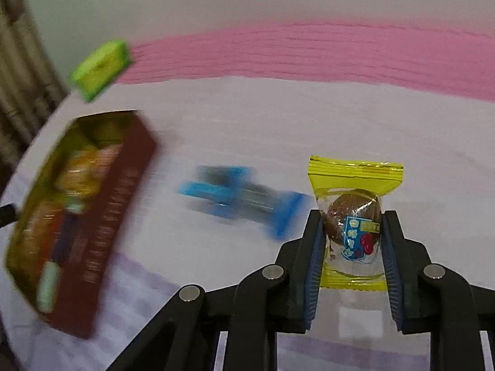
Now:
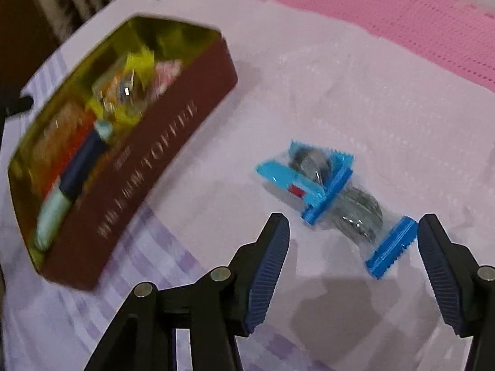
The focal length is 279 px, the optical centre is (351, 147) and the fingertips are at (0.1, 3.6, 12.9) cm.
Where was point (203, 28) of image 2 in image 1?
[129, 114]
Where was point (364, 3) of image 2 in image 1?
[242, 55]
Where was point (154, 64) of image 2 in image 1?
[98, 152]
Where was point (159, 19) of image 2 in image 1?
[95, 117]
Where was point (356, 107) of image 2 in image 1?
[248, 132]
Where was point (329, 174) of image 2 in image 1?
[236, 183]
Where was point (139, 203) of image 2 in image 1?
[110, 252]
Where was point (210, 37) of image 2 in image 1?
[136, 118]
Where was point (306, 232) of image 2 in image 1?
[229, 229]
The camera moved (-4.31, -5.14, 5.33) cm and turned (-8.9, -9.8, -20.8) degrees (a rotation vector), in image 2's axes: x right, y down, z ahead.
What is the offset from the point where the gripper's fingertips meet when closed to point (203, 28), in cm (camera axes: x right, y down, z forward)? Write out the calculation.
In image 1: (129, 114)
Lens distortion: too large to triangulate
Depth ~ 19.3 cm
Right of the camera ~ -12.4 cm
Down from the camera ~ -9.9 cm
Offset = (right, down, depth) - fingertips = (-12.4, -9.9, 19.3) - (0.1, 3.6, 12.9) = (-12.5, -13.5, 6.4) cm
If I closed now, would that point be between the fingertips? no
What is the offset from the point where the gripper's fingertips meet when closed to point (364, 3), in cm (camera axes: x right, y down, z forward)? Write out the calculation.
In image 1: (242, 55)
Lens distortion: too large to triangulate
Depth ~ 30.0 cm
Right of the camera ~ 1.5 cm
Down from the camera ~ -17.1 cm
Offset = (right, down, depth) - fingertips = (1.5, -17.1, 30.0) - (0.1, 3.6, 12.9) = (1.4, -20.7, 17.1) cm
If I closed now, would that point be between the fingertips? no
